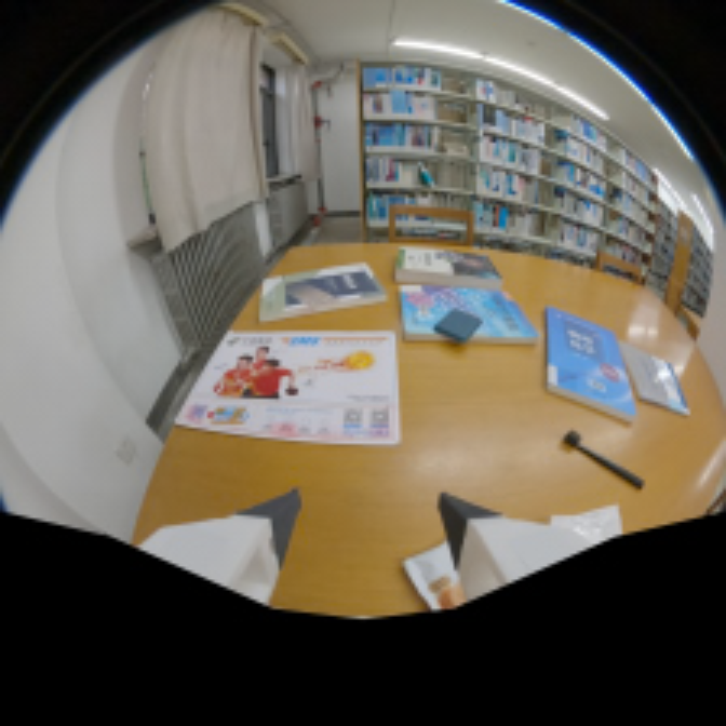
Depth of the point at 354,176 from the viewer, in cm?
350.7
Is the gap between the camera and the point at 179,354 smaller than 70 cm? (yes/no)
No.
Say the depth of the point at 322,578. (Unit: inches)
8.1
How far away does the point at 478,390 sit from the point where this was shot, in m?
0.379
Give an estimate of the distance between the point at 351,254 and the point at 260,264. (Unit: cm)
176.4
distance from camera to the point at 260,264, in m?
2.238
